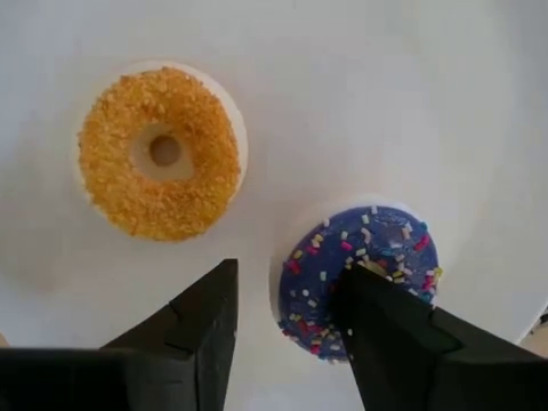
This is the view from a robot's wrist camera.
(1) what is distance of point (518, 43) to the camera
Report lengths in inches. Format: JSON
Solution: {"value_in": 5.2}
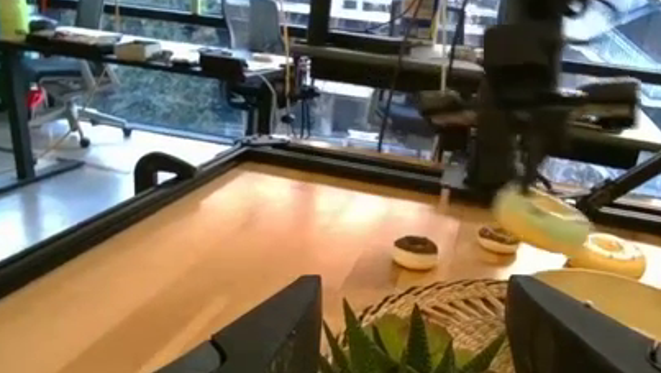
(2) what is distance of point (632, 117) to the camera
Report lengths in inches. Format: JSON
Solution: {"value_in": 17.0}
